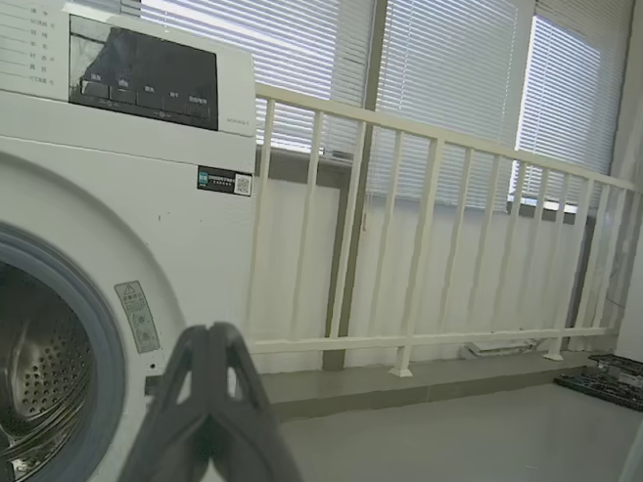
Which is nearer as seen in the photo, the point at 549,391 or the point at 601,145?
the point at 549,391

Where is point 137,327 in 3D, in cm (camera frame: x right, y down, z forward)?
(-18.4, 8.7, 46.5)

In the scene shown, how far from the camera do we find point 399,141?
1548 millimetres

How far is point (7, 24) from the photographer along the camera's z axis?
0.36 metres

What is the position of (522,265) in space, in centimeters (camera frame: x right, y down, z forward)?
(70.8, 9.0, 193.4)

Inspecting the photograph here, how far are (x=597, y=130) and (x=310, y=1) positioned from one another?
56.60 inches

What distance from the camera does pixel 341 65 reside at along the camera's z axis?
58.01 inches

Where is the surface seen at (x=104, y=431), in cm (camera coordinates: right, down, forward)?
(-21.6, 19.3, 45.6)

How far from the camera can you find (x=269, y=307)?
1.46 meters

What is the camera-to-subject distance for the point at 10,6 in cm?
36.1

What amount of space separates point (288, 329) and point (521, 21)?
137.4 centimetres

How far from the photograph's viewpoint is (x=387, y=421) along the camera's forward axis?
149.1cm

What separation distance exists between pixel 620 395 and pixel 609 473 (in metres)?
0.53

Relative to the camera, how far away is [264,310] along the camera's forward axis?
4.772 ft

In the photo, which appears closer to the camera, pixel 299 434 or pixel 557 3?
pixel 299 434

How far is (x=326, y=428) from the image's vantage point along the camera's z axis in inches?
55.09

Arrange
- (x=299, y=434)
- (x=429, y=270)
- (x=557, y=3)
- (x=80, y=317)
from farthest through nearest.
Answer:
(x=557, y=3)
(x=429, y=270)
(x=299, y=434)
(x=80, y=317)

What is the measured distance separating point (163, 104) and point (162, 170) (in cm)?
6.4

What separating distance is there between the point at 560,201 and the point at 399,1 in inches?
38.04

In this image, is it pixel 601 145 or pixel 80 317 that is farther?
pixel 601 145

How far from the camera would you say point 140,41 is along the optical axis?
434mm

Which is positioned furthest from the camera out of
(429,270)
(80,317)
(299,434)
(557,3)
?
(557,3)

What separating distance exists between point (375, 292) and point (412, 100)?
62.4cm
